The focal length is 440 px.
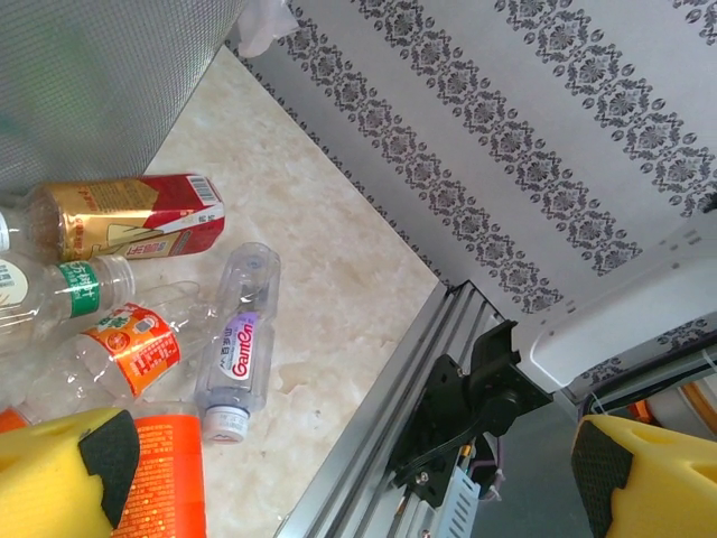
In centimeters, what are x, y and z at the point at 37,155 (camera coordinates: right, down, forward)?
(-22.7, -8.5, 31.5)

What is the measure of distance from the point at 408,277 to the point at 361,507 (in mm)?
342

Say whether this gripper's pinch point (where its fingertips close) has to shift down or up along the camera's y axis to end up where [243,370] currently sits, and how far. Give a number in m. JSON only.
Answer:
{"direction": "down", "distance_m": 0.040}

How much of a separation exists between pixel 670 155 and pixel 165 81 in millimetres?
615

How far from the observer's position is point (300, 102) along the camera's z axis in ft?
2.548

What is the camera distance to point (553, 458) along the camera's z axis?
62.6 cm

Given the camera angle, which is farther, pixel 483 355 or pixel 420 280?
pixel 420 280

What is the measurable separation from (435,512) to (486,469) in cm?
11.4

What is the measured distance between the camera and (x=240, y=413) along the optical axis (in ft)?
1.071

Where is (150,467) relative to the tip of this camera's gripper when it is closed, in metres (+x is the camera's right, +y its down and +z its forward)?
(-0.118, 0.080, 0.161)

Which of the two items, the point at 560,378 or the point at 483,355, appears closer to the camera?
the point at 560,378

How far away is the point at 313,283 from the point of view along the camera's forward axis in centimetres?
52.2

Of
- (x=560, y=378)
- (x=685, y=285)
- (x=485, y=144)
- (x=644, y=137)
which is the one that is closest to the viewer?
(x=685, y=285)

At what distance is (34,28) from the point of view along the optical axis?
0.241 m

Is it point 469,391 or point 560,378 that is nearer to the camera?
point 560,378

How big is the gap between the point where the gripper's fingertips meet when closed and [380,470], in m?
0.376

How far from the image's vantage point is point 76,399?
0.888ft

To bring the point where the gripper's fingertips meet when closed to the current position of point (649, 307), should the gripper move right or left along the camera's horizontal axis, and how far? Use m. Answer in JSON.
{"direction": "right", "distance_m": 0.232}

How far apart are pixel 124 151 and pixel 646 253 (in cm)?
43.2

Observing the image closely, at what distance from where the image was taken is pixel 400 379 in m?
0.527

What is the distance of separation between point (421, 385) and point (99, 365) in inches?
14.48

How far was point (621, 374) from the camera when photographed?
719 millimetres

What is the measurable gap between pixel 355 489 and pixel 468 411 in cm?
13.9

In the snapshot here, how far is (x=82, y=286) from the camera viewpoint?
30.1 centimetres

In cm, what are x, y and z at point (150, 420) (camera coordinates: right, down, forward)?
(-12.2, 9.0, 26.7)

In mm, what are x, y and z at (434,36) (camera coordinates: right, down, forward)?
(122, -346, 642)

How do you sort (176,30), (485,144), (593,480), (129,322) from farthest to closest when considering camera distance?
1. (485,144)
2. (129,322)
3. (176,30)
4. (593,480)
